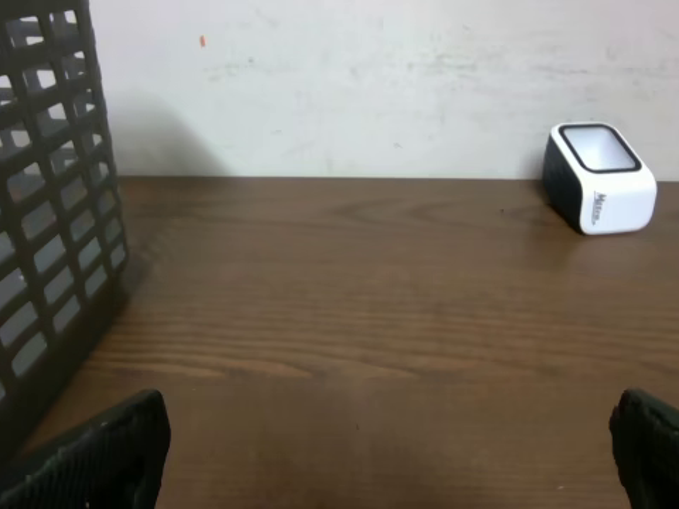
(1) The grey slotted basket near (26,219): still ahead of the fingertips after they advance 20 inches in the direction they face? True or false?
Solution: false
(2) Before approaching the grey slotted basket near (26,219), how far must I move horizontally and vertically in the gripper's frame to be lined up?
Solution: left 8.1 inches, down 1.0 inches
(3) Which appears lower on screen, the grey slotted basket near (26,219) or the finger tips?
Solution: the finger tips
